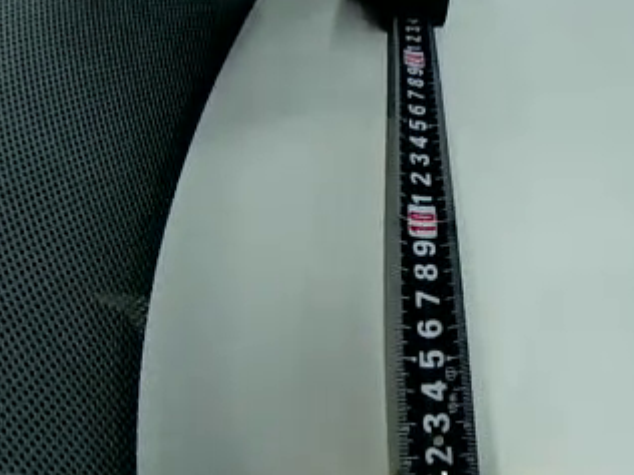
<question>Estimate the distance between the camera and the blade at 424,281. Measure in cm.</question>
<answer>13.7</answer>
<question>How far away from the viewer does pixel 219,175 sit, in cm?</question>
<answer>20.7</answer>
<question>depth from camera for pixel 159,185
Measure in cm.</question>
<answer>24.0</answer>
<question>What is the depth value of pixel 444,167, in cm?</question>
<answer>16.0</answer>
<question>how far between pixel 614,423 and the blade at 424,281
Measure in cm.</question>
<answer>8.2</answer>
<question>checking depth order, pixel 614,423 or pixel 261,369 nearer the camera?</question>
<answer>pixel 614,423</answer>
